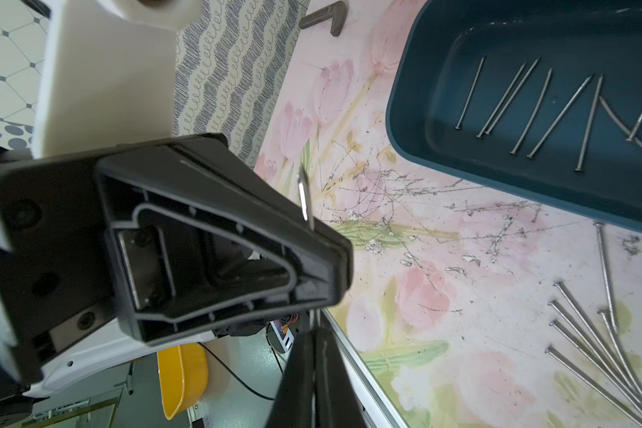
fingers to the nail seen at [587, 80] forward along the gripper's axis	0.176 meters
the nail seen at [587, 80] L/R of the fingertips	right
